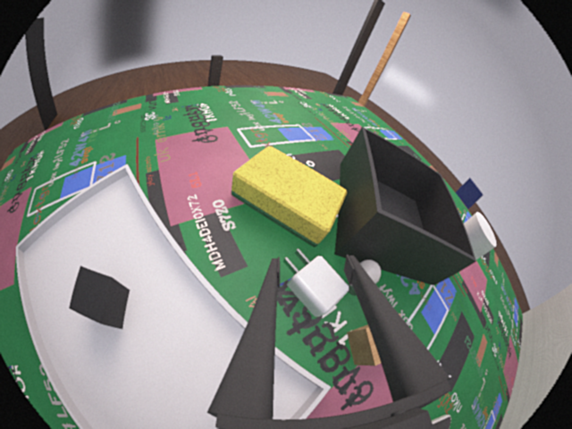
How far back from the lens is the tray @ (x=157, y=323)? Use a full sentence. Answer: Looking through the camera, the tray @ (x=157, y=323) is about 0.10 meters away.
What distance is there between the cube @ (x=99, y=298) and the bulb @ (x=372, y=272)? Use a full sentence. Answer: From the cube @ (x=99, y=298) to the bulb @ (x=372, y=272) it is 0.19 meters.
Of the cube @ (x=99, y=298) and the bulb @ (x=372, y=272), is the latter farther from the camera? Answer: Yep
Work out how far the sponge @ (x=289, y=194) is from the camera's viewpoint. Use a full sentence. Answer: The z-distance from the camera to the sponge @ (x=289, y=194) is 0.16 meters.
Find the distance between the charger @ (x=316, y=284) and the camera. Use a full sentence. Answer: Relative to the camera, the charger @ (x=316, y=284) sits at a depth of 0.13 meters.
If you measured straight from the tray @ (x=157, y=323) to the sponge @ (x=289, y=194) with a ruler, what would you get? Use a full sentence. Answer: Measured point to point, the tray @ (x=157, y=323) and the sponge @ (x=289, y=194) are 0.14 meters apart.
